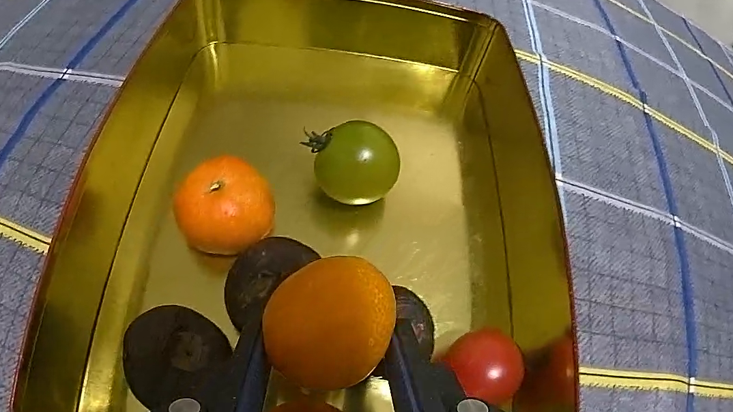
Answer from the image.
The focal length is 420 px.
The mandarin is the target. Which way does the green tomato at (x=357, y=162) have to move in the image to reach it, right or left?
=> left
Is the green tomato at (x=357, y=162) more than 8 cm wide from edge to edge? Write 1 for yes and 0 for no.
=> 0
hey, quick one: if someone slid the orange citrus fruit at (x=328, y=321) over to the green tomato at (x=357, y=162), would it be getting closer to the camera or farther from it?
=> farther
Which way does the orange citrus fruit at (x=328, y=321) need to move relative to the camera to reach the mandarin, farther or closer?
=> farther
